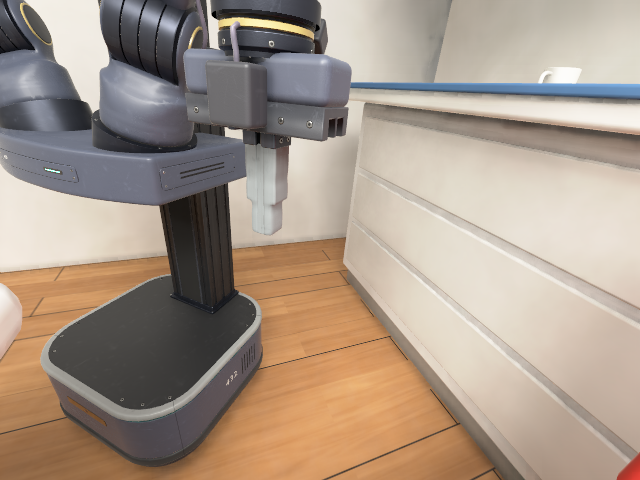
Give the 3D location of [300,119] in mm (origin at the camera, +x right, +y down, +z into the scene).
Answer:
(-12, -76, 187)

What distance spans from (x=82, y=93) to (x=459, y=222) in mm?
1566

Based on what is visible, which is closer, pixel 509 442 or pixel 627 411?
pixel 627 411

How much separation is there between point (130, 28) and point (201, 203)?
0.431 meters

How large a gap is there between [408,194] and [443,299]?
1.214 ft

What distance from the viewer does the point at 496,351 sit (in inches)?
29.72

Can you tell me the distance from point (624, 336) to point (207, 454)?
97.5 cm

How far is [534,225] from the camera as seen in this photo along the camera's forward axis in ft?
2.093

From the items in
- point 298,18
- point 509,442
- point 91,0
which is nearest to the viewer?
point 298,18

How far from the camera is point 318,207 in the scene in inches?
74.93

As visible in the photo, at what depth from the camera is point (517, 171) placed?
0.661 meters

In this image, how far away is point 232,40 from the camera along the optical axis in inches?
6.71

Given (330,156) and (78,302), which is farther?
(330,156)

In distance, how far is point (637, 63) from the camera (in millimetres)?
926

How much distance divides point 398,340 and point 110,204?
1509mm

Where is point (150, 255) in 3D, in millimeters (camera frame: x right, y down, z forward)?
(-949, 87, 1651)

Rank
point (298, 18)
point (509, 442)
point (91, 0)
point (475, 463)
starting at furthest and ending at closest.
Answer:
point (91, 0), point (475, 463), point (509, 442), point (298, 18)

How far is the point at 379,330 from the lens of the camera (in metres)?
1.277

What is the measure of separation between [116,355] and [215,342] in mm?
242

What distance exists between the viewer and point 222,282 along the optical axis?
95.2 cm

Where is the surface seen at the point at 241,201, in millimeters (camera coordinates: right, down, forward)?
(-453, -222, 1702)

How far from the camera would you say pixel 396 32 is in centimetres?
159.7

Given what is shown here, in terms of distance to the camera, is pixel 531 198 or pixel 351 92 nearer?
pixel 531 198
